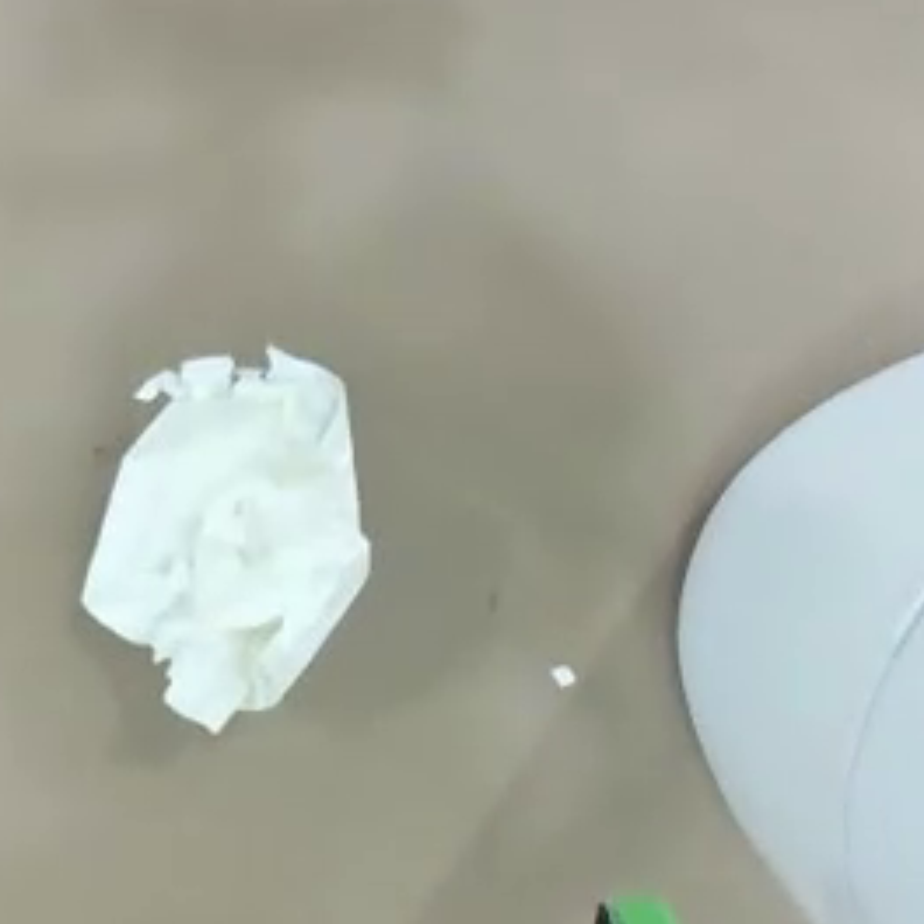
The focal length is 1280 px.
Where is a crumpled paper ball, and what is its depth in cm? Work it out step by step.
Position in the image: (229, 540)
Edges: (185, 719), (289, 356)
Apparent size = sqrt((289 - 185)**2 + (719 - 356)**2) = 378 px
Actual size ~ 7.4 cm
Depth = focal length * actual size / apparent size = 1280 * 7.4 / 378 = 25.1 cm
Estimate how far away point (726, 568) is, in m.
0.25
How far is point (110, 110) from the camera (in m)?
0.23
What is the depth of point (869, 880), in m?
0.19
